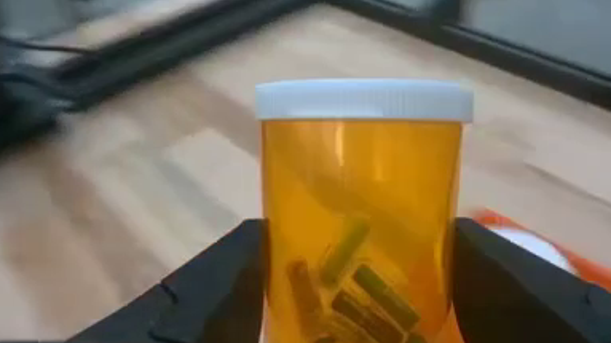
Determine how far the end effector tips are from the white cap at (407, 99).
3.6 centimetres
